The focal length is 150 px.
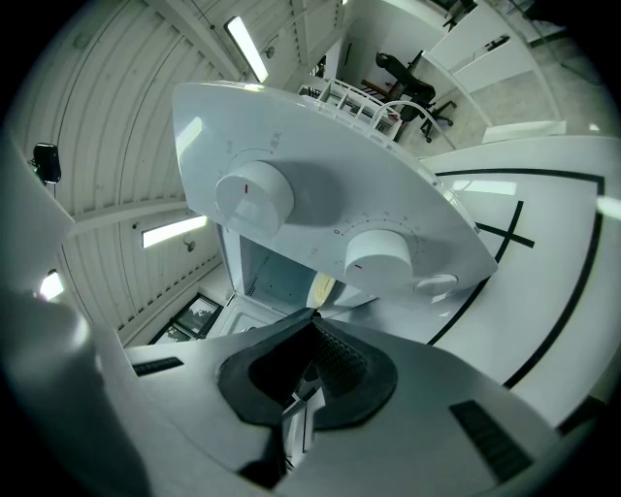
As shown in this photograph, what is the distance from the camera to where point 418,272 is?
0.083 meters

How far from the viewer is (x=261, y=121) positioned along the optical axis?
0.044 m

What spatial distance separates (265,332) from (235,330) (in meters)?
0.294

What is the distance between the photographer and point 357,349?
64mm

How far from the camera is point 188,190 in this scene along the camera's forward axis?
7.9 centimetres

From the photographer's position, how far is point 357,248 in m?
0.069

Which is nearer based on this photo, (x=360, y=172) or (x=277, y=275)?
(x=360, y=172)

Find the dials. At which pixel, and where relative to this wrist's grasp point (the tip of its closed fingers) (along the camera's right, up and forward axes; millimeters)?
(254,195), offset (-16, 73, -54)

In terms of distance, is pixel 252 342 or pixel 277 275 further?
pixel 277 275

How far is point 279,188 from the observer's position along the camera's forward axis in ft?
0.188

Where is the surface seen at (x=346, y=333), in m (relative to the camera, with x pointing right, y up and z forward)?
(0.020, -0.052, 0.081)

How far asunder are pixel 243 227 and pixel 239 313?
0.339 metres

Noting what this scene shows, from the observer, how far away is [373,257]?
6.2 cm

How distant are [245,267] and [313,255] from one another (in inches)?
7.10

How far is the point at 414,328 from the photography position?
0.446 ft

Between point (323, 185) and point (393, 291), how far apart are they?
3.81 inches

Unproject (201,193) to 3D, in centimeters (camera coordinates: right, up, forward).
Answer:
(-7.4, 3.6, 7.9)

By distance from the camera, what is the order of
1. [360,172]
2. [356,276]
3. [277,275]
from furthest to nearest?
[277,275]
[356,276]
[360,172]
